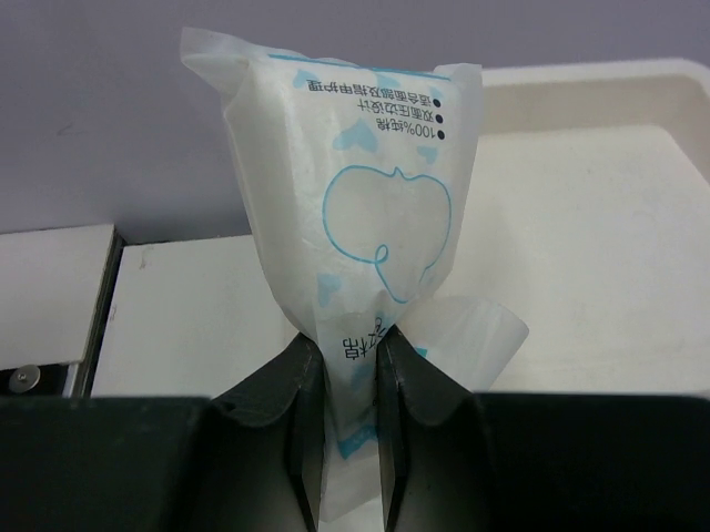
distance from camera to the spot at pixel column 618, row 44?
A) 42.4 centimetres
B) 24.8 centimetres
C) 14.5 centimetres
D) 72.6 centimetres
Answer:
A
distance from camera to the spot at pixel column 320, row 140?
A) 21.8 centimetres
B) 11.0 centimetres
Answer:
B
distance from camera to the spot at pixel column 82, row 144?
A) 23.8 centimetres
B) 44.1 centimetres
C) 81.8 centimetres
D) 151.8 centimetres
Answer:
B
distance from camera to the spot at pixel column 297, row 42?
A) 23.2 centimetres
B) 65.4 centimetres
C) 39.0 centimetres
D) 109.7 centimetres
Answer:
C
